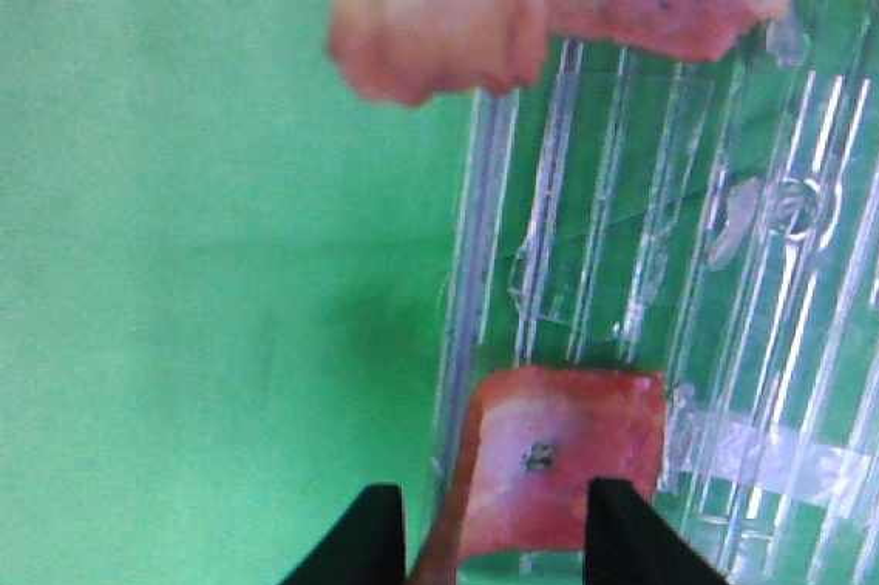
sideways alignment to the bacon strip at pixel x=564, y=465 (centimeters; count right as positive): 1.6
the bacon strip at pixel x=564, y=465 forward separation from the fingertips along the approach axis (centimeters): 4.1
